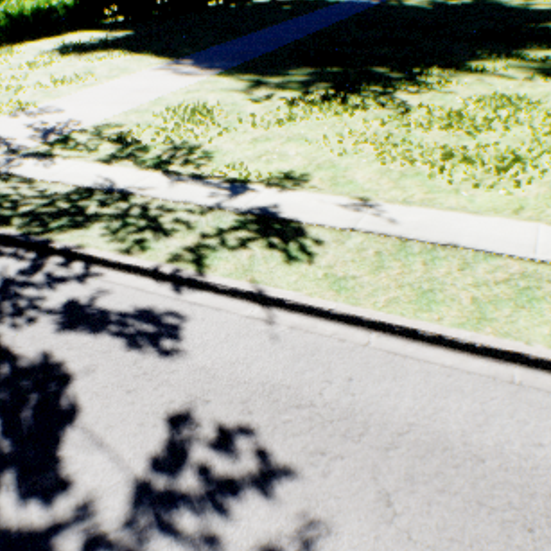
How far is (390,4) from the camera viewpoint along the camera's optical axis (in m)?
39.4

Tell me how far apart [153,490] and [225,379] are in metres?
1.46

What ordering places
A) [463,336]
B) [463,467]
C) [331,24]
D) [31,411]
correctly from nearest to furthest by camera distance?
[463,467] → [31,411] → [463,336] → [331,24]

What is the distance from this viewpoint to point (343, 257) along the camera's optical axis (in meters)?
7.55

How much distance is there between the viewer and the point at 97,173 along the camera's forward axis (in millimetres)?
10523

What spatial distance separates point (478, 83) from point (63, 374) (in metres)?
15.3

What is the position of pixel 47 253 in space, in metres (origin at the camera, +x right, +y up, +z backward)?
(-3.26, 0.30, -7.82)

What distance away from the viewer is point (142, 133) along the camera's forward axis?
13.3 meters

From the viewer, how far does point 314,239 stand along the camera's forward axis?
8.01 meters

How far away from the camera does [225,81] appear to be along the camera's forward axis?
18.5 meters

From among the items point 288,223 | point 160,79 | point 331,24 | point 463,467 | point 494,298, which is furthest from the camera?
point 331,24

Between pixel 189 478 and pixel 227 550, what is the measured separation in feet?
2.30

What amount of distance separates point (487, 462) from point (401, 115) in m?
10.7

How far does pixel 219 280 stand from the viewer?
6.96 meters

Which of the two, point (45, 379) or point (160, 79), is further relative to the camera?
point (160, 79)

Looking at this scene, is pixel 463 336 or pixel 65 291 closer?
pixel 463 336

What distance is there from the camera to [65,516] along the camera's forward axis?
3989 millimetres

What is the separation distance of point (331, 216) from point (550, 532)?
5392 mm

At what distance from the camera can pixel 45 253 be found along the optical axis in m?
7.81

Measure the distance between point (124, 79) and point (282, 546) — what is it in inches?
718

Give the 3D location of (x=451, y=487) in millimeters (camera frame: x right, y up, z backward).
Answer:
(1287, -1600, -4456)

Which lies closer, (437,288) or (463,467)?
(463,467)

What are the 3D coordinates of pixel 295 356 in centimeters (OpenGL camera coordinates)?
(17, -83, -586)
